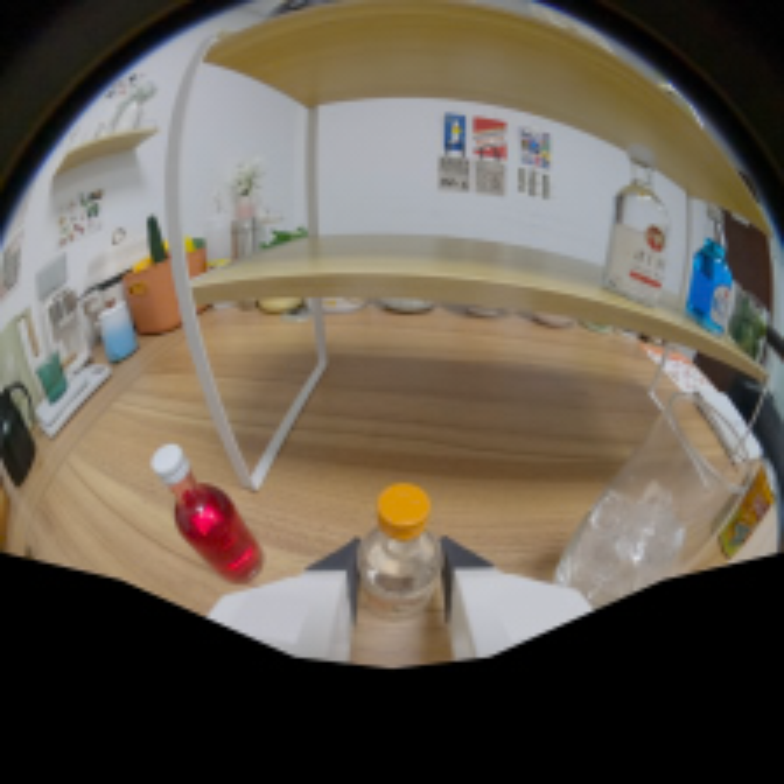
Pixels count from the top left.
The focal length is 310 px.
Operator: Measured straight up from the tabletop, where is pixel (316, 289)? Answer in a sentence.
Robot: It's 15.1 cm up.
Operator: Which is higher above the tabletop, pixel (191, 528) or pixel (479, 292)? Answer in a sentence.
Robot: Pixel (479, 292) is higher.
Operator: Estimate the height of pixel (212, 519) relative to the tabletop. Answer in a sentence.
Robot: Its height is 6.3 cm.
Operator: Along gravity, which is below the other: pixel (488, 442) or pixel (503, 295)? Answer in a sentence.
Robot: Pixel (488, 442) is lower.
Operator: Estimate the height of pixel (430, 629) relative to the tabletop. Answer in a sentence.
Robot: Its height is 0.0 cm.
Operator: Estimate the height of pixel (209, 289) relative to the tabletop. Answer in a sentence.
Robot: Its height is 15.5 cm.
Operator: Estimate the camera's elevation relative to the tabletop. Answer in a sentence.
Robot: It's 18.4 cm up.
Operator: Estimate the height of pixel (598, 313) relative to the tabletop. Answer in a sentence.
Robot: Its height is 15.3 cm.
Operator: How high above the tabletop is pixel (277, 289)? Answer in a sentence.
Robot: It's 15.2 cm up.
